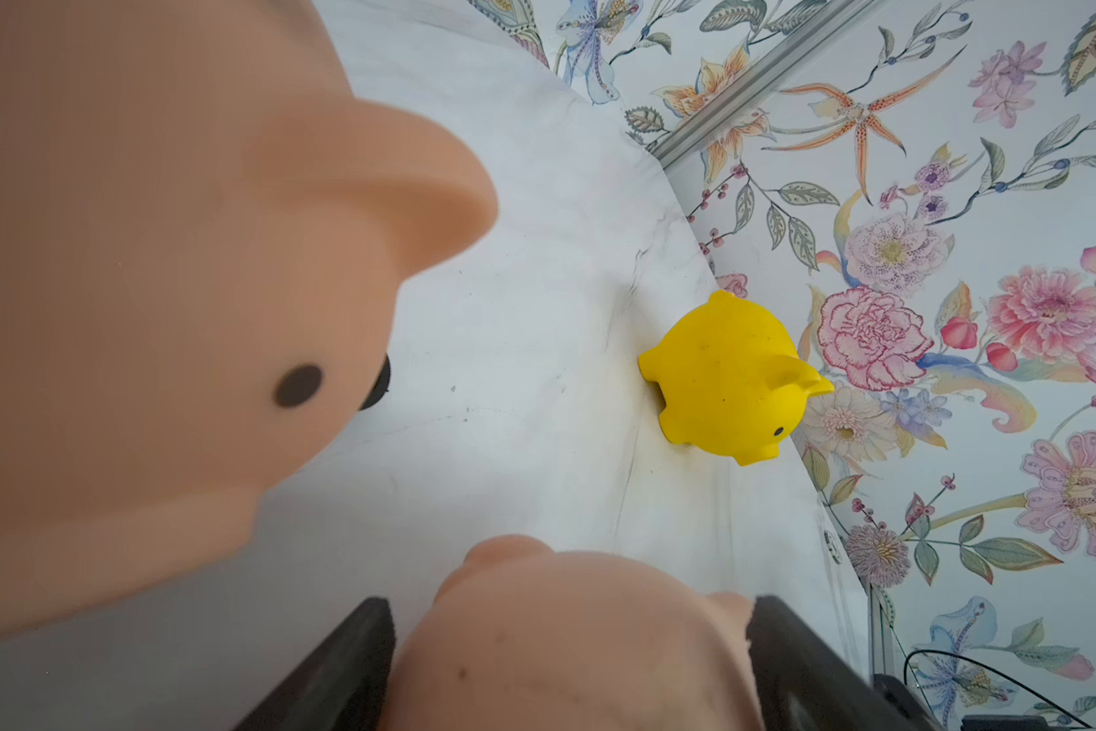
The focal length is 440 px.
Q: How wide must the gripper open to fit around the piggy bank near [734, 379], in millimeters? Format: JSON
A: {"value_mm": 110}
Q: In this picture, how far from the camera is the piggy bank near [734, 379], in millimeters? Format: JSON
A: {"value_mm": 298}
